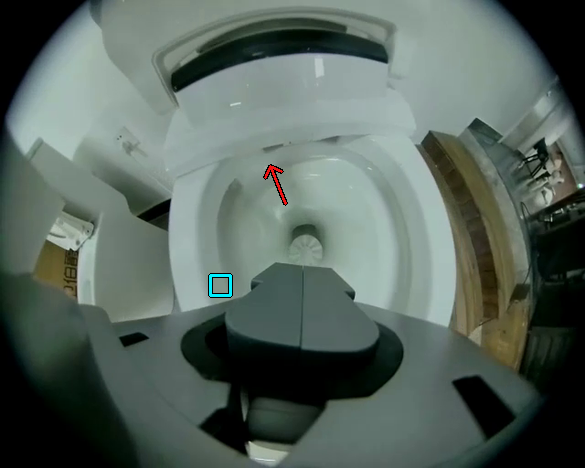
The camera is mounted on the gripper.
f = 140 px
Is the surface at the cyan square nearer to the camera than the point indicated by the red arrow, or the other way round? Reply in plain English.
From the camera's viewpoint, the closer of the point indicated by the red arrow and the surface at the cyan square is the surface at the cyan square.
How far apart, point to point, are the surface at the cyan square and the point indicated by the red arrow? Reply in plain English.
A straight line from the surface at the cyan square to the point indicated by the red arrow would be 9.1 inches long.
